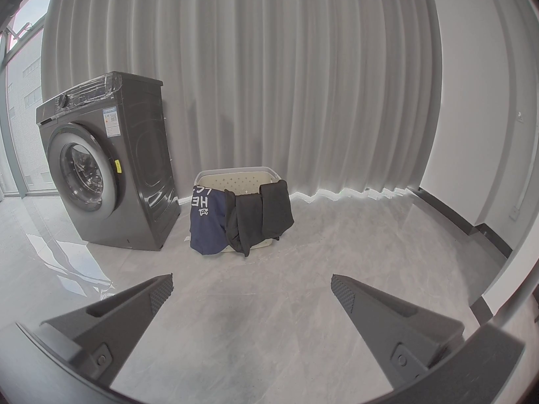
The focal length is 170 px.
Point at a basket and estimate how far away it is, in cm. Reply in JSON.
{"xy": [241, 181], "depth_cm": 92.4}
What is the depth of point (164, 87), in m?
0.905
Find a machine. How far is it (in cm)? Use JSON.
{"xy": [103, 130], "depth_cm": 51.6}
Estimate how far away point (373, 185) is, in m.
1.308
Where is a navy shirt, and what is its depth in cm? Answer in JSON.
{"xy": [208, 239], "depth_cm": 66.3}
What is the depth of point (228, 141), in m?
1.131
